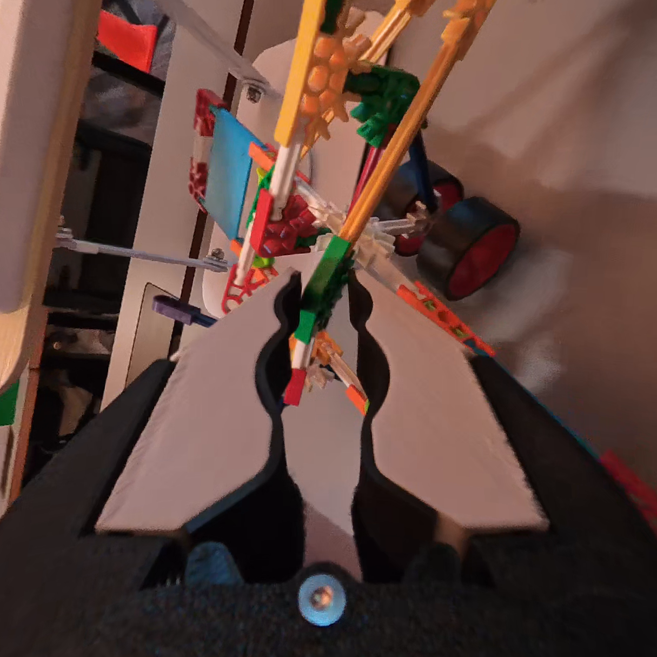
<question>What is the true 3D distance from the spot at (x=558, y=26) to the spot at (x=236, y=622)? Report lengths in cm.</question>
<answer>Around 24.8cm</answer>
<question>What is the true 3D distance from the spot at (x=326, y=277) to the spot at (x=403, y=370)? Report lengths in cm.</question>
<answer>Around 5.3cm</answer>
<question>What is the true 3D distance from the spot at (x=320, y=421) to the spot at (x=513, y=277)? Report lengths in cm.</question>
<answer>Around 14.7cm</answer>
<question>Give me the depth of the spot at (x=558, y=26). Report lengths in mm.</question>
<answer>Around 192mm</answer>
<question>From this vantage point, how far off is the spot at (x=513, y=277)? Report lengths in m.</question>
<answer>Around 0.198m</answer>
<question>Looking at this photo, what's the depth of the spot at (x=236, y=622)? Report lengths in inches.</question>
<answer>Around 2.0in</answer>
